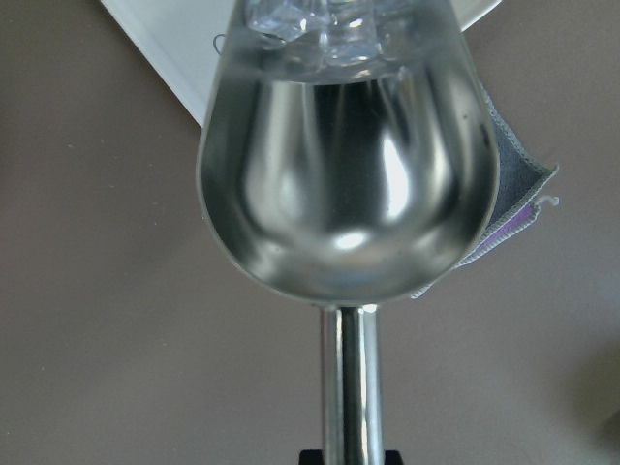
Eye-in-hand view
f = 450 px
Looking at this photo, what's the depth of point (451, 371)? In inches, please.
14

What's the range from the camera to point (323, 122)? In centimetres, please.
13

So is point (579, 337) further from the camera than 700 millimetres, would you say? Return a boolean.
false

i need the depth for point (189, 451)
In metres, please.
0.35

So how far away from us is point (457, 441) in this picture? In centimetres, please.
36

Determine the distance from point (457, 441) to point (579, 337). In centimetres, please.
13

